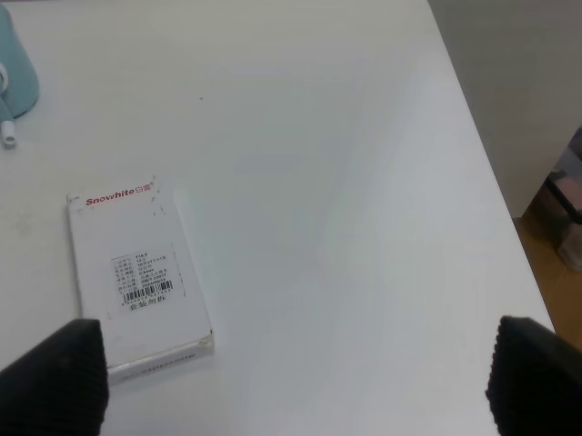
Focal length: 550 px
90 centimetres forward along the gripper axis — would that still leave it short of the pencil sharpener at <16, 82>?
No.

Say whether the arm needs to shift left or right to align with the pencil sharpener at <16, 82>.
Left.

